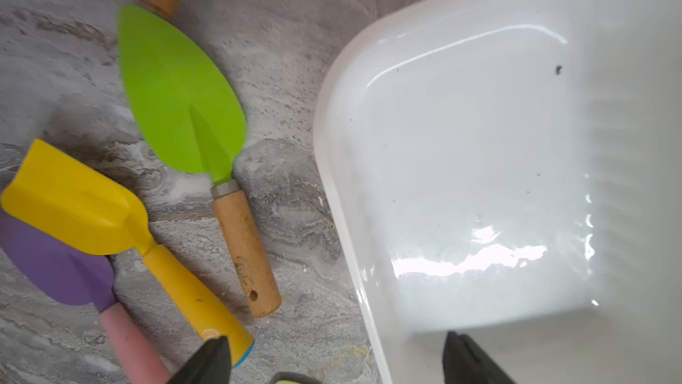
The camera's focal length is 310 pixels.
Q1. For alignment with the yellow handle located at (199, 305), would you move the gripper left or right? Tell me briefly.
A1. My answer: left.

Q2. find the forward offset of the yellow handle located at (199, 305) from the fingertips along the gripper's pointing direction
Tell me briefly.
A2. Roughly 96 mm.

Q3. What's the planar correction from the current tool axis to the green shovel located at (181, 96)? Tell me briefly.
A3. The gripper should go 99 mm left and 40 mm up.

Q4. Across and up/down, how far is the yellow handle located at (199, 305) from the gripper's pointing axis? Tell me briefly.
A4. The gripper should go 99 mm left and 92 mm down.

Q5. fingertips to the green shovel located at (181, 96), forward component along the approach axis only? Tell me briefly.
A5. It's 133 mm.

